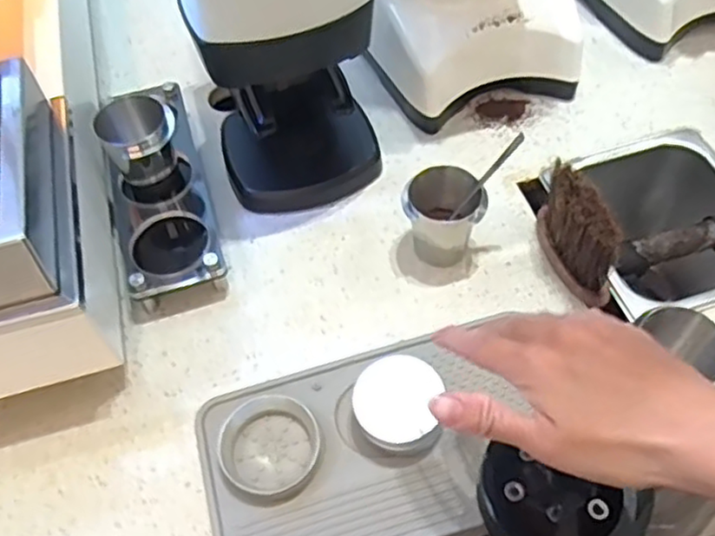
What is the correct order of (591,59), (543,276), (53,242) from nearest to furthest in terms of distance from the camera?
(53,242), (543,276), (591,59)

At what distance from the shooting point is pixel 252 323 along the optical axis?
536 mm

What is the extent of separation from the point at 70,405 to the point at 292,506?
18.7 cm

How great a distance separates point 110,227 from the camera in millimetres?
549

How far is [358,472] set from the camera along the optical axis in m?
0.467

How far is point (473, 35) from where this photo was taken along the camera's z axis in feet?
1.998

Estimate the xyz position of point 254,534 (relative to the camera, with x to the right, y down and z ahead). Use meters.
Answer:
(-0.068, 0.177, 0.445)

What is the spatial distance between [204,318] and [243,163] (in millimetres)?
149

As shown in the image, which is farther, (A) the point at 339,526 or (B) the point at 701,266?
(B) the point at 701,266

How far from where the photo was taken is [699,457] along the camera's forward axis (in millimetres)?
264

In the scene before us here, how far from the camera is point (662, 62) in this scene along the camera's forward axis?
2.209ft

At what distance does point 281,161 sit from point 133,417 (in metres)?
0.253

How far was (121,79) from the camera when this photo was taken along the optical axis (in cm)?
70.4

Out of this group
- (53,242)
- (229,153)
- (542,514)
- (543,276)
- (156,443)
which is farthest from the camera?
(229,153)

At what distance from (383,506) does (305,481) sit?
56 mm

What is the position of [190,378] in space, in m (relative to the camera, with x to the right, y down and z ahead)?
(-0.127, 0.084, 0.512)

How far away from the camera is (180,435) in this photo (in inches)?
19.14

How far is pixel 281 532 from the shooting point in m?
0.448

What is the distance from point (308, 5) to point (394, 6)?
0.184 metres

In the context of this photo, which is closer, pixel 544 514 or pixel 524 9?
pixel 544 514

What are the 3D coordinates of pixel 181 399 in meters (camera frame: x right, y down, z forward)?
(-0.132, 0.098, 0.503)

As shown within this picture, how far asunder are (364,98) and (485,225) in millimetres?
195

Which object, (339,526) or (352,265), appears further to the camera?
(352,265)
